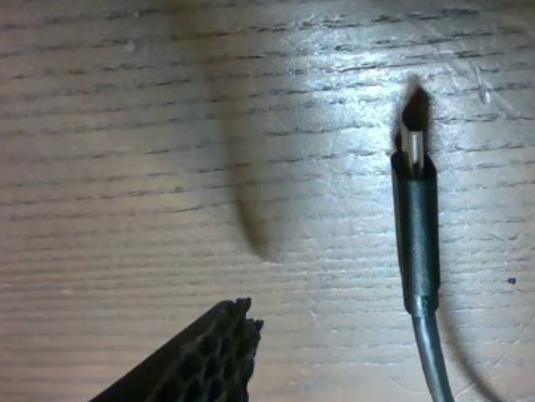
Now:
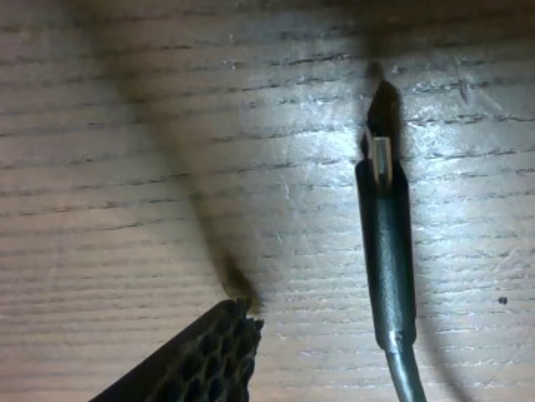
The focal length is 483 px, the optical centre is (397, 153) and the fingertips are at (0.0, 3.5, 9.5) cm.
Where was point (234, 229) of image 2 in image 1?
[282, 212]
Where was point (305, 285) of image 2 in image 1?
[338, 265]
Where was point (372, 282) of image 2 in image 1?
[404, 255]
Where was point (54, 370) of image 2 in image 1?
[107, 344]
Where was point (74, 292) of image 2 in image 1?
[136, 270]
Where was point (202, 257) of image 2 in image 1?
[250, 237]
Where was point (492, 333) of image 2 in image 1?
[501, 312]
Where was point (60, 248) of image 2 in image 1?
[129, 228]
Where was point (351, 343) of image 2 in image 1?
[376, 320]
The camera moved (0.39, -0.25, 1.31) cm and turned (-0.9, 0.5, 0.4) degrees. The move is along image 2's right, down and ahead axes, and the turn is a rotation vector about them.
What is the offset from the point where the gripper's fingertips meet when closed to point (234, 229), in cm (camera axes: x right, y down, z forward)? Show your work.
Same point in image 1: (282, 212)
Lens distortion: small
Corrected for the turn = (282, 212) rotated by (0.9, -0.5, -0.4) degrees = (278, 205)
Disparity in x = 278 - 234 = 44 px
Pixels from centre = 278 - 397 = -119 px
Depth = (focal length × move right - pixels from centre × move ahead) / disparity = (483 × 0.39 - (-119) × 1.31) / 44 = (188.37 - (-155.89)) / 44 = 344.26 / 44 = 7.8 cm
Right of the camera = (x - centre x) × depth / focal length = (234 - 397) × 7.8 / 483 = -2.6 cm
Down from the camera = (y - centre y) × depth / focal length = (229 - 153) × 7.8 / 483 = 1.2 cm
From the fingertips = (right, down, depth) - fingertips = (-2.6, 1.2, 7.8) - (0.0, 3.5, 9.5) = (-2.6, -2.3, -1.7) cm
Would the fingertips close on that exact spot? no
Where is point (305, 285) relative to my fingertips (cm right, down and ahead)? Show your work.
Same point in image 1: (338, 265)
Lens distortion: small
Corrected for the turn = (338, 265) rotated by (0.9, -0.5, -0.4) degrees = (335, 258)
Disparity in x = 335 - 305 = 30 px
Pixels from centre = 335 - 397 = -62 px
Depth = (focal length × move right - pixels from centre × move ahead) / disparity = (483 × 0.39 - (-62) × 1.31) / 30 = (188.37 - (-81.22)) / 30 = 269.59 / 30 = 9.0 cm
Right of the camera = (x - centre x) × depth / focal length = (305 - 397) × 9.0 / 483 = -1.7 cm
Down from the camera = (y - centre y) × depth / focal length = (285 - 153) × 9.0 / 483 = 2.5 cm
From the fingertips = (right, down, depth) - fingertips = (-1.7, 2.5, 9.0) - (0.0, 3.5, 9.5) = (-1.7, -1.0, -0.5) cm
Would the fingertips close on that exact spot? maybe
